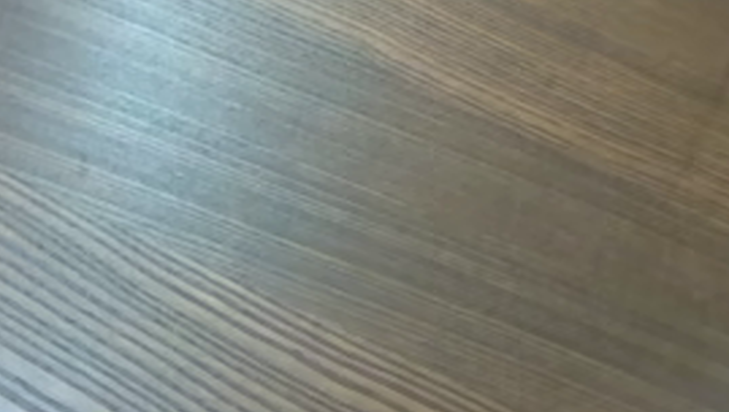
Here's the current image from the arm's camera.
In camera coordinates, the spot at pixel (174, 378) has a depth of 41.3 centimetres.
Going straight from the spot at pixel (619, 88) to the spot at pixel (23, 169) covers 28.4 centimetres.
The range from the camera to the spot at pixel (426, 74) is 41.8 centimetres.
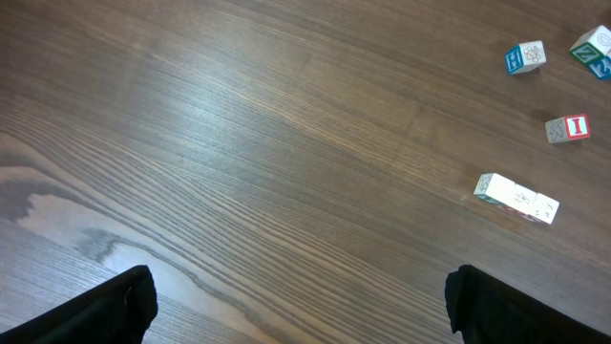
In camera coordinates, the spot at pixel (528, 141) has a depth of 42.1 centimetres.
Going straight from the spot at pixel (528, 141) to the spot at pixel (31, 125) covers 67.8 centimetres.
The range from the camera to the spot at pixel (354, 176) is 41.5 centimetres.
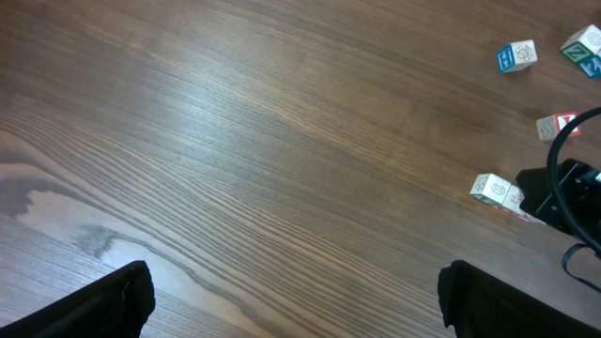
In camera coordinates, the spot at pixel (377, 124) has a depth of 42.1 centimetres.
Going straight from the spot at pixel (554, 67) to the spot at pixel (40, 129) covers 72.6 centimetres.
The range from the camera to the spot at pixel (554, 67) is 43.1 centimetres.
